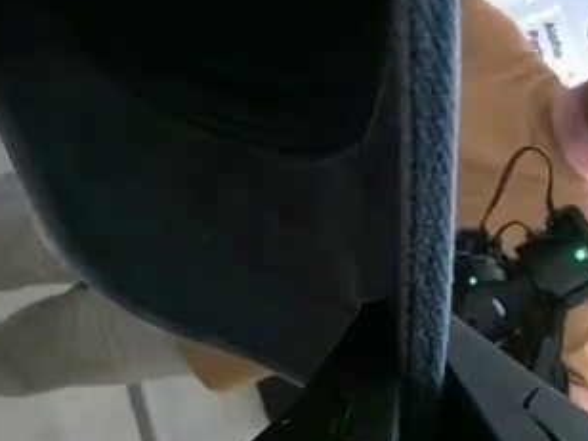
**The point at (98, 235) is how far from the camera?**
16.4cm

**The point at (445, 144) and the point at (384, 390): distance?**
3.0cm

**Quick one: depth of the point at (411, 239)?**
7.8cm

**the camera and the point at (300, 231) less than 5.5cm apart?**
nope

**How much distance separates the camera from the point at (96, 268)?**
16.4cm

**Can you tell me whether the point at (384, 390) or the point at (37, 75) is closer to the camera?**
the point at (384, 390)

**depth from camera for the point at (445, 144)**
7.2cm

